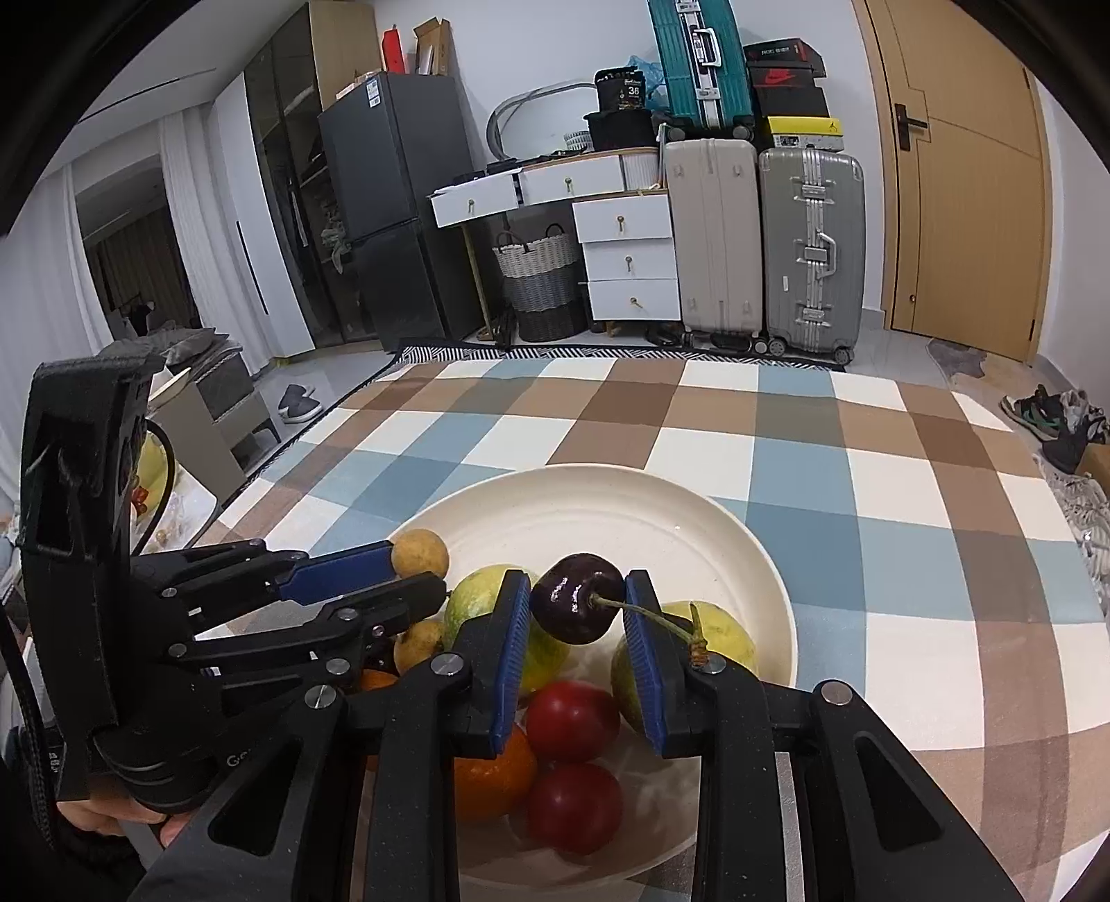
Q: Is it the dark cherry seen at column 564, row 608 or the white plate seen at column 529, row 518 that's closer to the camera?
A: Going with the dark cherry.
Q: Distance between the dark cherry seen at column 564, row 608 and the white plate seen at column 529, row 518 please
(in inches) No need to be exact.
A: Around 5 in.
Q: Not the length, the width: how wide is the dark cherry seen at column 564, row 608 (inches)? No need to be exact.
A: Somewhere near 1 in.
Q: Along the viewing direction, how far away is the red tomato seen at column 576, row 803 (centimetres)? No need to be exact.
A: Depth: 10 cm.
